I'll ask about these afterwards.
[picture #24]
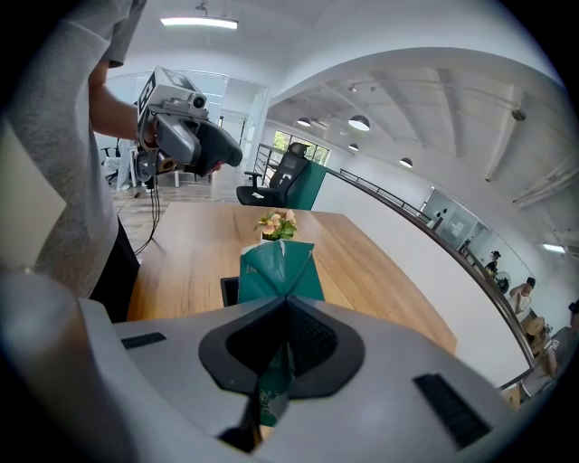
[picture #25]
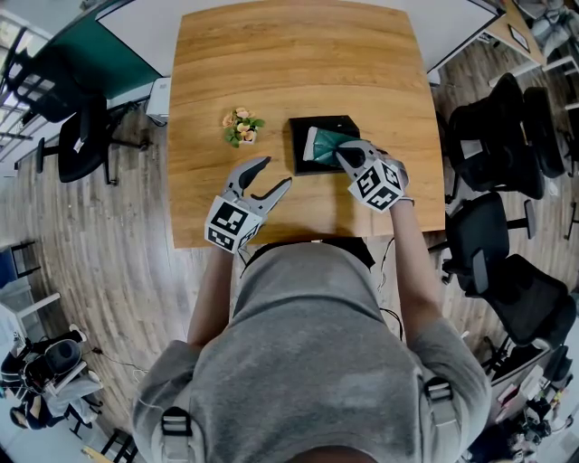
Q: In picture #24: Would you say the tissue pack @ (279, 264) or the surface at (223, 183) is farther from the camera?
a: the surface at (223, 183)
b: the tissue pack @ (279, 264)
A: a
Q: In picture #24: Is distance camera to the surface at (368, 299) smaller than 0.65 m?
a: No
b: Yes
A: b
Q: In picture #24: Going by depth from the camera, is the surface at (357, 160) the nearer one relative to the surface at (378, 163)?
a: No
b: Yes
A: a
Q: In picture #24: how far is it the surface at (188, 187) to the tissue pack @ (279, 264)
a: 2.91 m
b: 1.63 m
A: a
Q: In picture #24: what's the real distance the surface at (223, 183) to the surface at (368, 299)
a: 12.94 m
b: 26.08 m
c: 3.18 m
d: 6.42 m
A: c
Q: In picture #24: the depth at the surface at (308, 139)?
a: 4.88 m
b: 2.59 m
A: a
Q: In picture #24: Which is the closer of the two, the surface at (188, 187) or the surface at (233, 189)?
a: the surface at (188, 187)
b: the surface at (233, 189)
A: a
